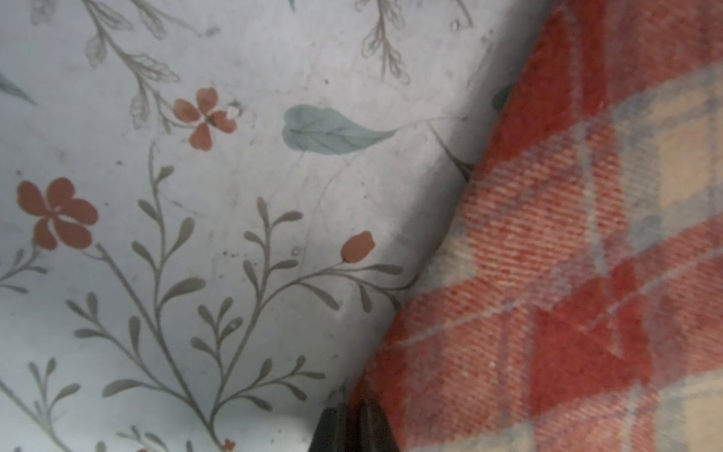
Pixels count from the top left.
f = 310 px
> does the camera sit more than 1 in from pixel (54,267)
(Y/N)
Y.
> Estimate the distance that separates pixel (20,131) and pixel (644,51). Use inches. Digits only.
7
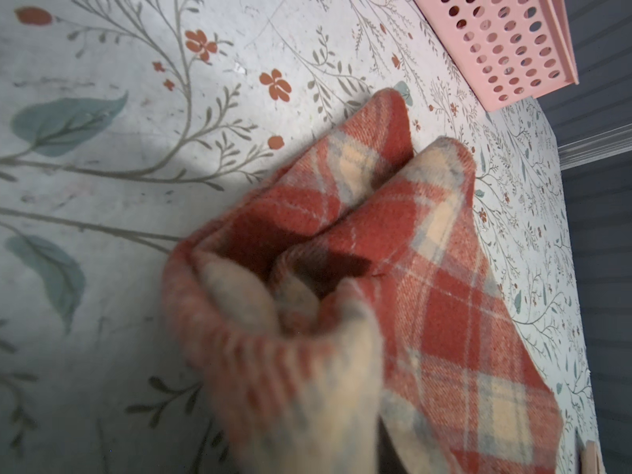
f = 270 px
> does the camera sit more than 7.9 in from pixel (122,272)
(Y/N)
N.
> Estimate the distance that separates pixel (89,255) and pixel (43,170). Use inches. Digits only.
1
